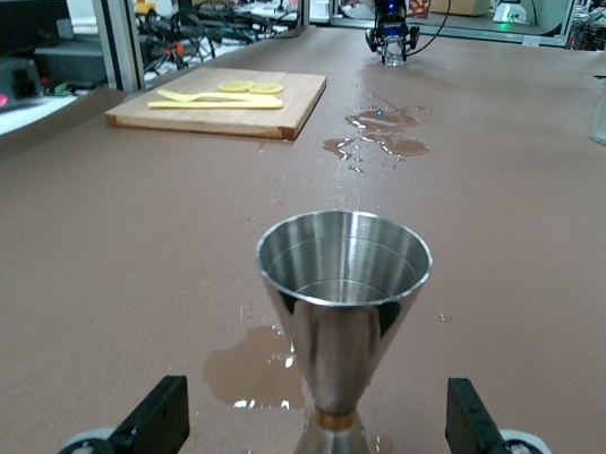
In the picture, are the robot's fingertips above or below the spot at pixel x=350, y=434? Above.
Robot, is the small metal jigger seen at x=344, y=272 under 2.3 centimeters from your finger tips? No.
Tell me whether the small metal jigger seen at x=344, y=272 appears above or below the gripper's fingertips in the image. Above.
